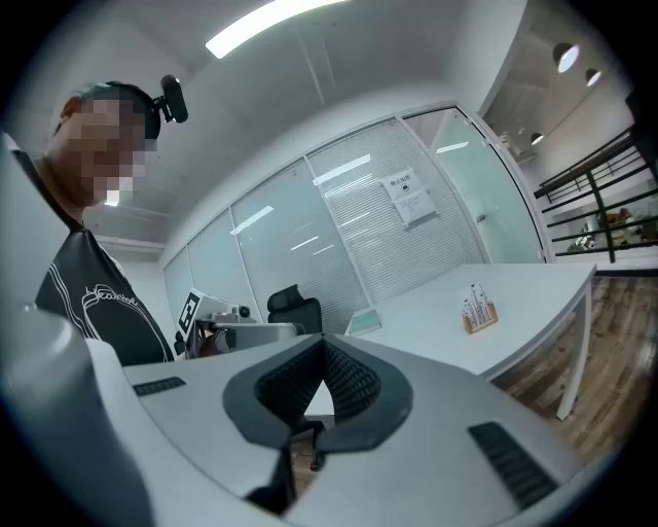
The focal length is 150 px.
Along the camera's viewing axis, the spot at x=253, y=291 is 1.57 m out.
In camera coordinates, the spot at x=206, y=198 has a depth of 1.89 m.
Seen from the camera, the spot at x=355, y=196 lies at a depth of 1.35 m.
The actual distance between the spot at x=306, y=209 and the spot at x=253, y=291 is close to 1.04 m.
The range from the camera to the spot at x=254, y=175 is 1.67 m.
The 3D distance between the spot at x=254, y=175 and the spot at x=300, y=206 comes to 0.83 m.
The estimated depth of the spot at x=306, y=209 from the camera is 1.47 m.
